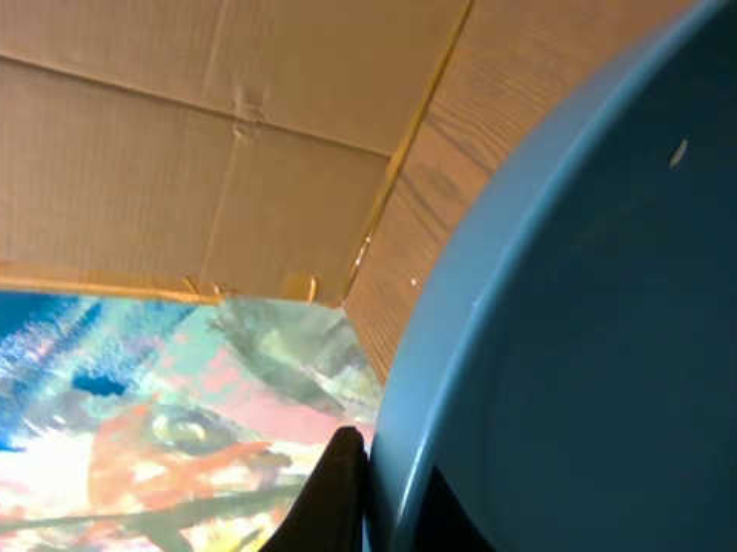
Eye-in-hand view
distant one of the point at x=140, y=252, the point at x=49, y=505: The point at x=49, y=505.
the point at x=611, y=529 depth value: 13.4 cm.
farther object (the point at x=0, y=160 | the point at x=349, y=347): The point at x=349, y=347.
